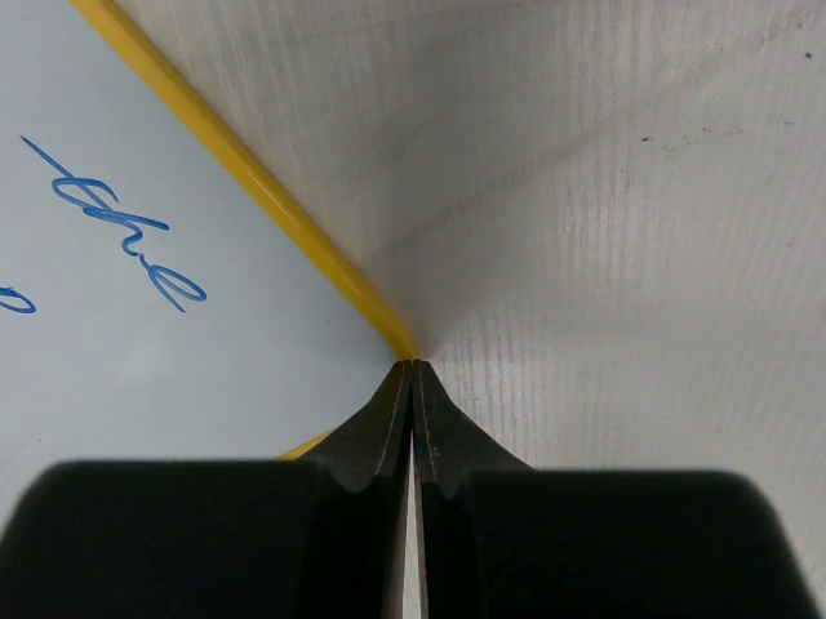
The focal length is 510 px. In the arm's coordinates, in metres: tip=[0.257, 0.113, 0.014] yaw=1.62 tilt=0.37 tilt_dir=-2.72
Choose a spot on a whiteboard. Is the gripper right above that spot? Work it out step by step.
Whiteboard: at (171, 329)
Where the gripper would land: (413, 361)
Offset right in the picture ≈ -0.080 m
Offset up in the picture ≈ 0.005 m
Picture right, in the arm's axes = (cos(yaw), sin(yaw)) = (cos(1.62), sin(1.62)) = (-0.049, 0.999)
Picture up, in the arm's axes = (-sin(yaw), cos(yaw)) = (-0.999, -0.049)
Move = offset right × picture right + offset up × picture up = -0.080 × (-0.049, 0.999) + 0.005 × (-0.999, -0.049) = (-0.001, -0.080) m
Target = tip + move = (0.257, 0.113) + (-0.001, -0.080) = (0.256, 0.033) m
Distance to move = √((-0.001)² + (-0.080)²) = 0.080 m
Lined up (within 0.02 m)? 0.080 ≥ 0.02, so no
